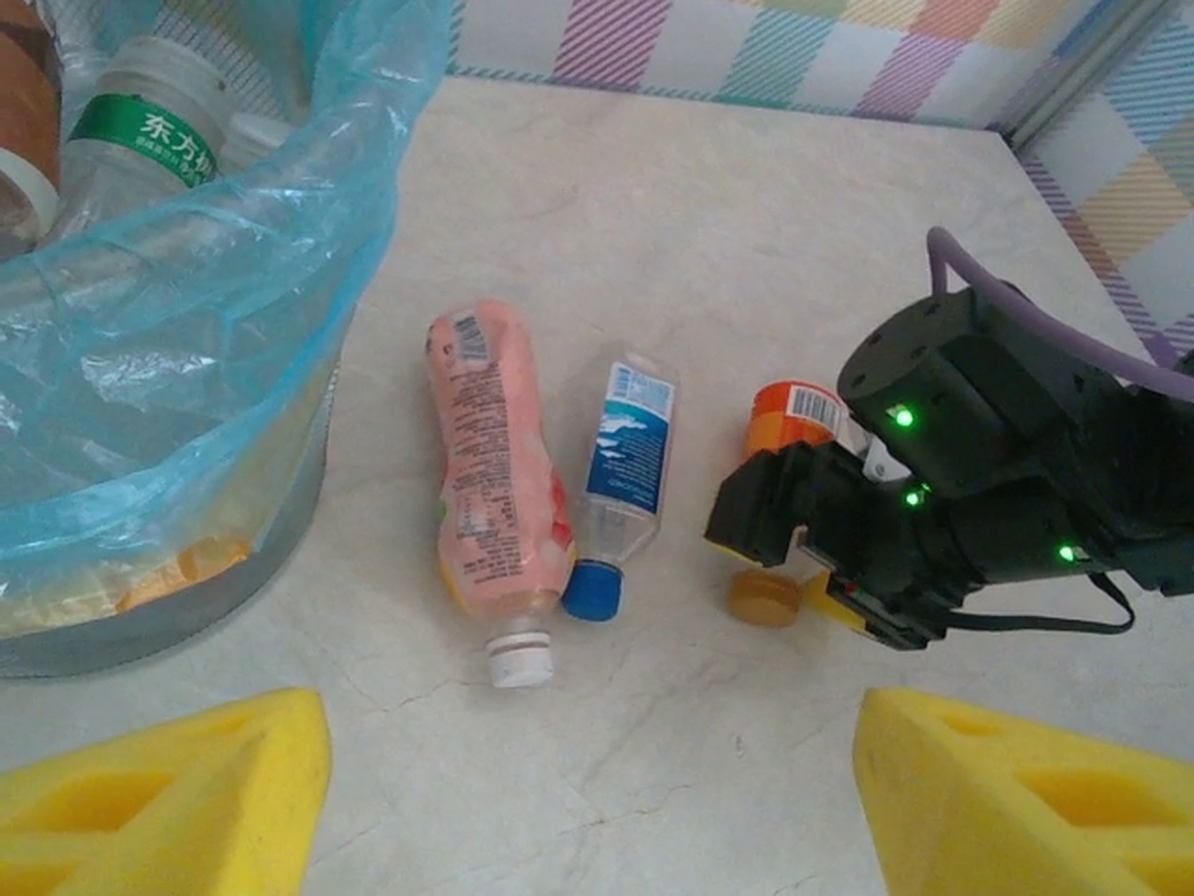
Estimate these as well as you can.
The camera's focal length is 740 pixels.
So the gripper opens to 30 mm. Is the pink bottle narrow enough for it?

No.

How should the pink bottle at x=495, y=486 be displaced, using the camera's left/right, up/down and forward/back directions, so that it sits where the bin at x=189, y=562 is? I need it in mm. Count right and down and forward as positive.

-40, 6, -204

